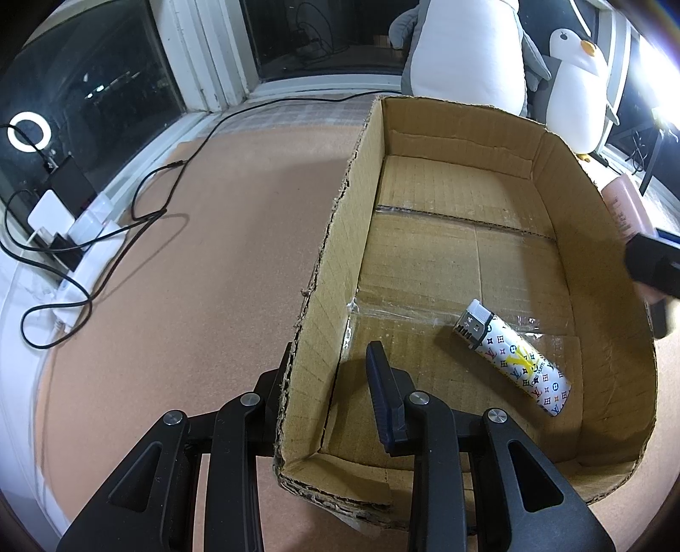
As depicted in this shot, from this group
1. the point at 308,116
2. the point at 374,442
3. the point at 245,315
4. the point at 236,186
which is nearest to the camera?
the point at 374,442

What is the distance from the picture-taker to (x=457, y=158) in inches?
8.06

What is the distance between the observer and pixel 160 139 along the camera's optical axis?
12.38 inches

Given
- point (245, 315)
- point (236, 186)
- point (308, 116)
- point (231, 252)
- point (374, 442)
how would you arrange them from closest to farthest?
point (374, 442)
point (245, 315)
point (231, 252)
point (236, 186)
point (308, 116)

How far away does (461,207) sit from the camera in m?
0.176

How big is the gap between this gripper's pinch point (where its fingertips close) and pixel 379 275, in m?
0.053

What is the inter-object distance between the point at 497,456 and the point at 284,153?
0.961 ft

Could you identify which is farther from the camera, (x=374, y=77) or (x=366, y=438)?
(x=374, y=77)

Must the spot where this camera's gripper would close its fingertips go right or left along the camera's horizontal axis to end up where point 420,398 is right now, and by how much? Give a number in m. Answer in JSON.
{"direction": "right", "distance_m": 0.028}

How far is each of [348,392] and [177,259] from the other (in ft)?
0.562

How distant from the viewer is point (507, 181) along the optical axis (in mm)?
190

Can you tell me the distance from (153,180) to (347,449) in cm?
37.9

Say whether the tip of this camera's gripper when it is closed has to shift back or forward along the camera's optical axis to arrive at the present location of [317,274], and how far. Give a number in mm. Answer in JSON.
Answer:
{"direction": "back", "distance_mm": 41}

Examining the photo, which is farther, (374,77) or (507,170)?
(374,77)

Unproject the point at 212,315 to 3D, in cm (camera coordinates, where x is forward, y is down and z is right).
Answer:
(15.8, 2.2, -8.1)

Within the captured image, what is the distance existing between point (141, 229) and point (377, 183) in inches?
9.59

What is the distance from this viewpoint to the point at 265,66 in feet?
1.200

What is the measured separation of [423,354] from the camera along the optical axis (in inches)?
4.99

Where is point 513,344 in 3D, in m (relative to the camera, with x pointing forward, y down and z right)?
(0.107, 0.031, 0.089)

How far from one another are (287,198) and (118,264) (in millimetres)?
189

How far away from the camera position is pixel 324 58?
0.341 metres

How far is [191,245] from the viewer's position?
0.641 ft

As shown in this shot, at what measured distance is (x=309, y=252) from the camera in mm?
176

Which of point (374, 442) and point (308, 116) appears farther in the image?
point (308, 116)

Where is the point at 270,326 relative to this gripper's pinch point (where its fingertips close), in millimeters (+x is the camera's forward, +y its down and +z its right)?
(20, -9, -38)

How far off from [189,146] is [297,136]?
18.3 cm

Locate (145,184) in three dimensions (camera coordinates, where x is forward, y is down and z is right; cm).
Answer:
(27.3, -13.7, -26.4)
